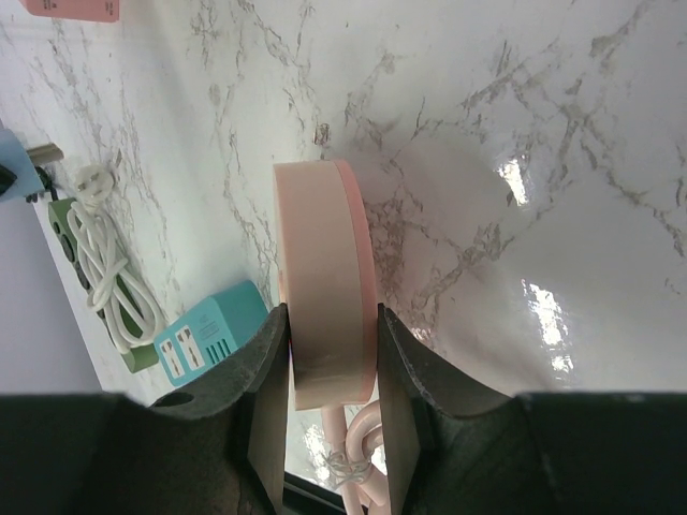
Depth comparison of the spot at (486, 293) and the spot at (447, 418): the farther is the spot at (486, 293).
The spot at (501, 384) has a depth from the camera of 17.6 cm.
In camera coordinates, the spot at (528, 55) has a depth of 13.4 cm.
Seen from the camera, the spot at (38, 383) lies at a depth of 75.3 cm.
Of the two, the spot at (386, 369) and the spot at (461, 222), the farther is the spot at (461, 222).
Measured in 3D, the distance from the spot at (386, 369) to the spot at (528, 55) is 10.9 cm.
